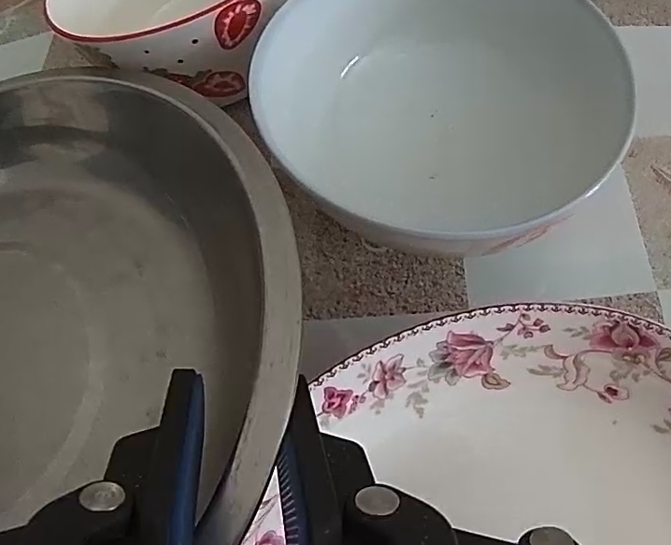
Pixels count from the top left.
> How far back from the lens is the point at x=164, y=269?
Close to 165 millimeters.
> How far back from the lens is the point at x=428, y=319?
Close to 181 millimeters.
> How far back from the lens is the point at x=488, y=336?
Close to 150 millimeters.
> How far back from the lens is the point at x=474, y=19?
Close to 185 millimeters.
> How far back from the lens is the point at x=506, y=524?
Close to 146 millimeters.
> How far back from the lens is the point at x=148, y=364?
Close to 155 millimeters.
